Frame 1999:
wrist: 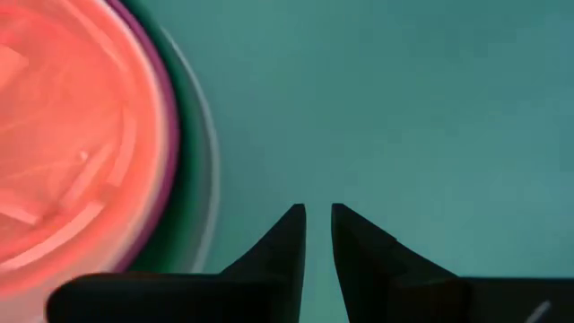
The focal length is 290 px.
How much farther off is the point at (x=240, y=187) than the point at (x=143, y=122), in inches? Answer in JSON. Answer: {"value_in": 1.5}
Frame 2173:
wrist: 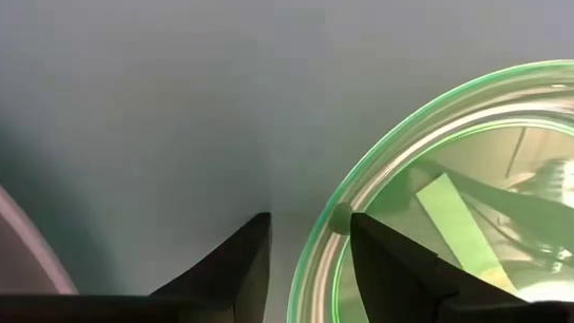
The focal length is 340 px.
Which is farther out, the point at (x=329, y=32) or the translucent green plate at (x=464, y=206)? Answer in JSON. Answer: {"value": "translucent green plate at (x=464, y=206)"}
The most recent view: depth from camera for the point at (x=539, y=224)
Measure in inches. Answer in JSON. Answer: {"value_in": 5.1}
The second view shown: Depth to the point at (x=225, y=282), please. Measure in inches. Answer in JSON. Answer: {"value_in": 2.4}
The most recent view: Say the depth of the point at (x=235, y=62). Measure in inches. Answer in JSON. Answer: {"value_in": 4.0}
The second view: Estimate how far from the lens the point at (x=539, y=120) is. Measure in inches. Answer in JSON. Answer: {"value_in": 4.8}
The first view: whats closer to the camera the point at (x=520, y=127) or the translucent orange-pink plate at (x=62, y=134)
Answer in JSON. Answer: {"value": "translucent orange-pink plate at (x=62, y=134)"}
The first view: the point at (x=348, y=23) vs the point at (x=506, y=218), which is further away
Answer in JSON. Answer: {"value": "point at (x=506, y=218)"}
